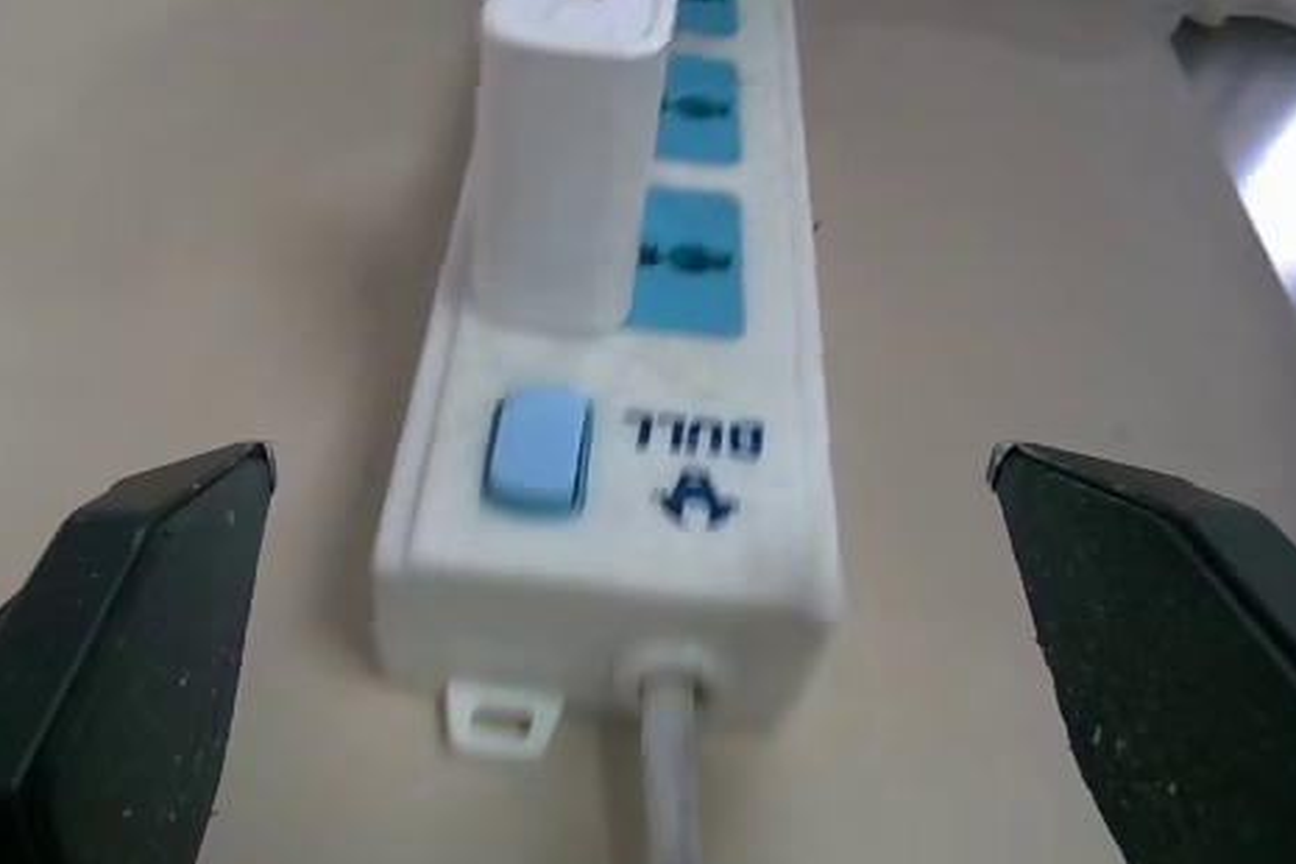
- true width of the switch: 0.012 m
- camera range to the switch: 0.133 m
